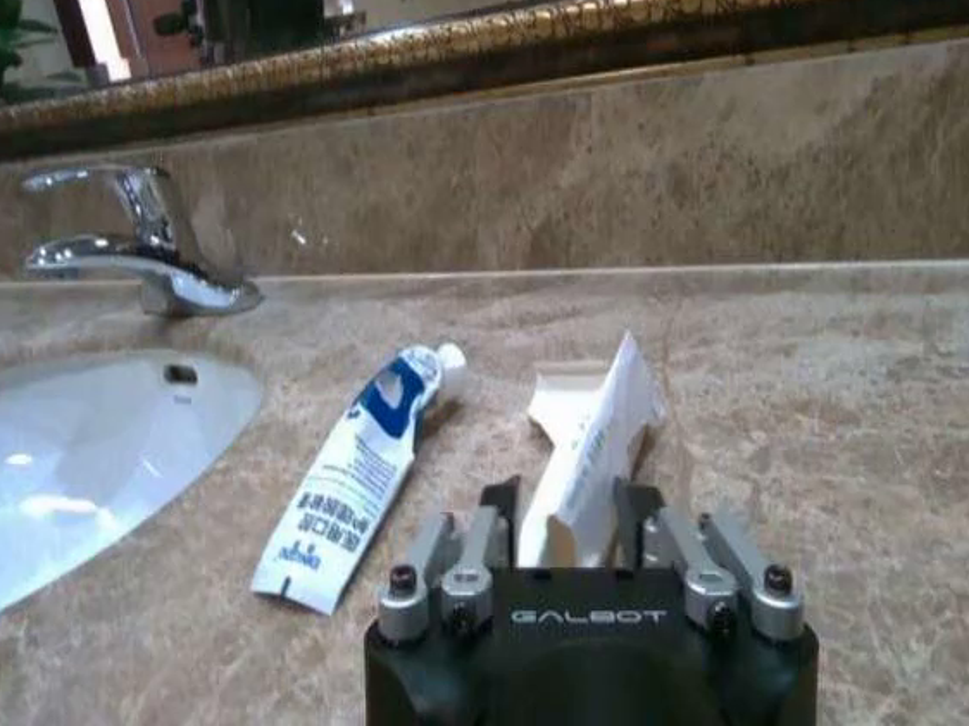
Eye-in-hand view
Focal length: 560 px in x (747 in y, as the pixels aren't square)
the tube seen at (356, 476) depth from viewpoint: 27.8 centimetres
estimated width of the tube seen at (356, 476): 4.2 centimetres
